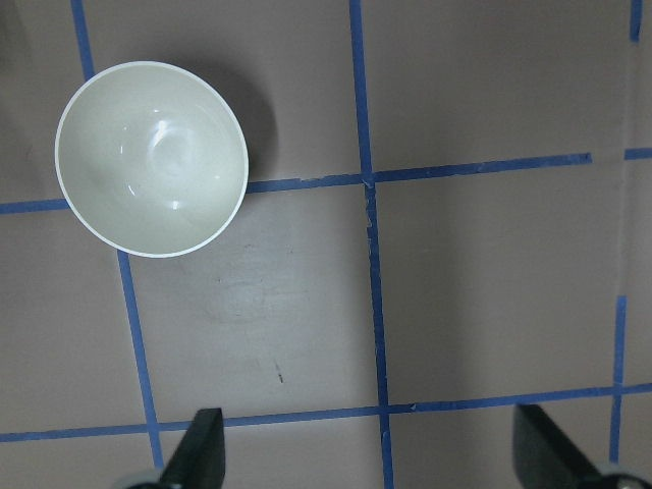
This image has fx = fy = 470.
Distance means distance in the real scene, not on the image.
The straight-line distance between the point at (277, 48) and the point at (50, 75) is twenty-one centimetres.
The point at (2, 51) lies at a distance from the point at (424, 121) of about thirty-eight centimetres.
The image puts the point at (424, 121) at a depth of forty-three centimetres.
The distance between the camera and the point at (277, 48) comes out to forty-two centimetres.
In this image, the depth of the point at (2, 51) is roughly forty-two centimetres.
